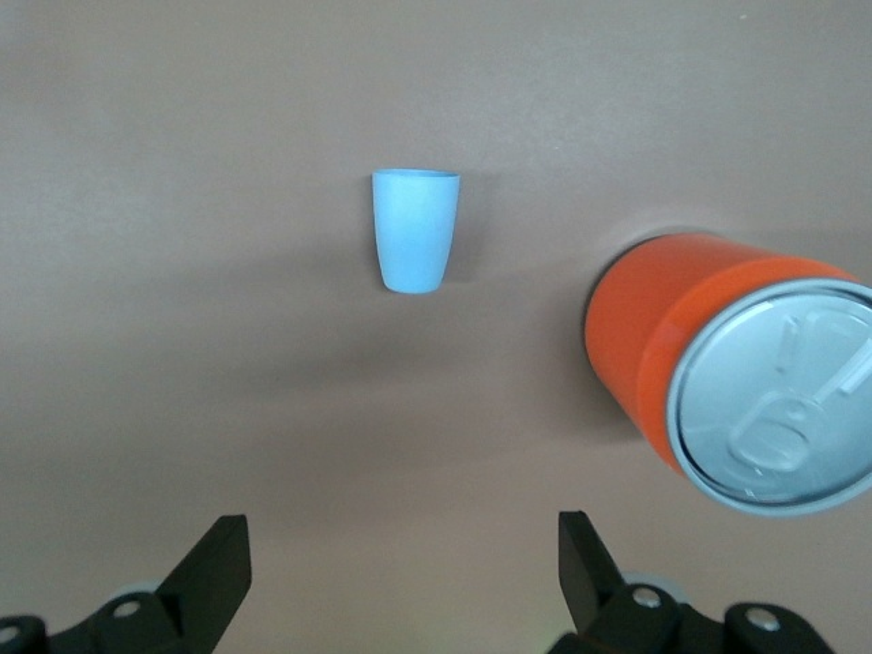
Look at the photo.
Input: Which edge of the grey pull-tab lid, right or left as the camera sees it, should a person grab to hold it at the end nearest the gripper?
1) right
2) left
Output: 2) left
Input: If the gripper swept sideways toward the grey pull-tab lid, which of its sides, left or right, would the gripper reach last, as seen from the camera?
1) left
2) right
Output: 2) right
